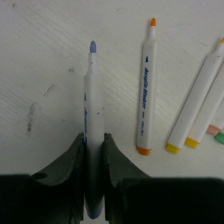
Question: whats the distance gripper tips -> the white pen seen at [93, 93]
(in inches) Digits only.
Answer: 2.0

